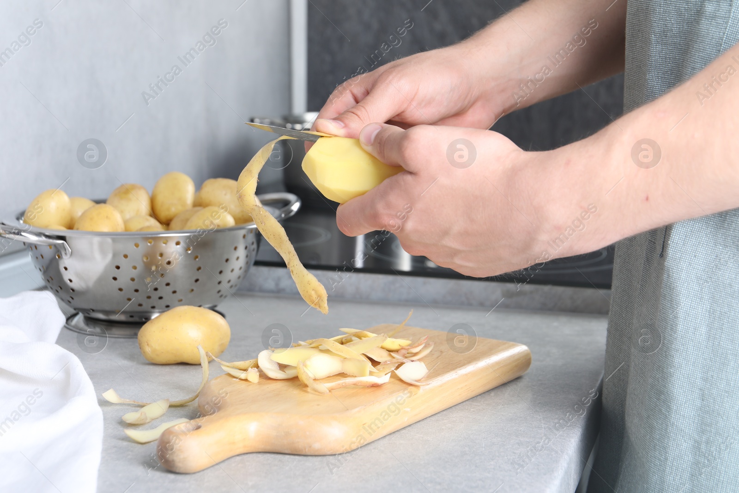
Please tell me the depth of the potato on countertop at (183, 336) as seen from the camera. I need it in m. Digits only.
0.816
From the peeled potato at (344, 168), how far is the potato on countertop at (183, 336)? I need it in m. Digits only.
0.206
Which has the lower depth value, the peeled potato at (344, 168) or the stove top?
peeled potato
